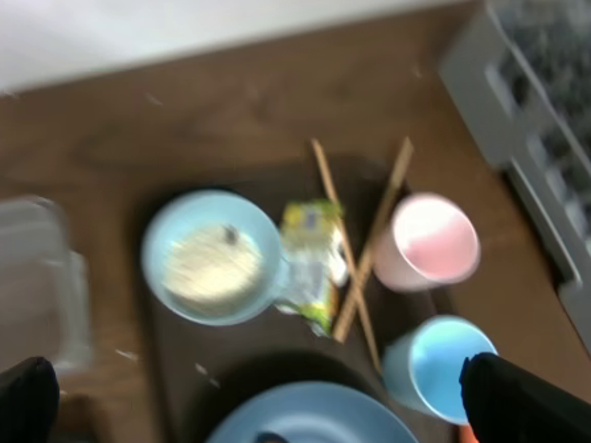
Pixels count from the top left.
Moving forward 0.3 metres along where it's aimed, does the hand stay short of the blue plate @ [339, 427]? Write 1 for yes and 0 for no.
0
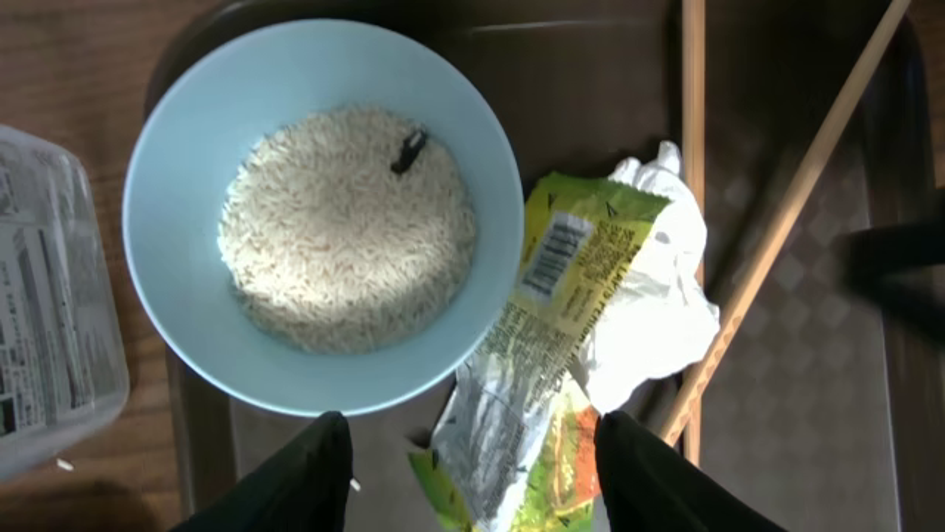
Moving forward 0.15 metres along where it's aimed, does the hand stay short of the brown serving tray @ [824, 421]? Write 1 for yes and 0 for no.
0
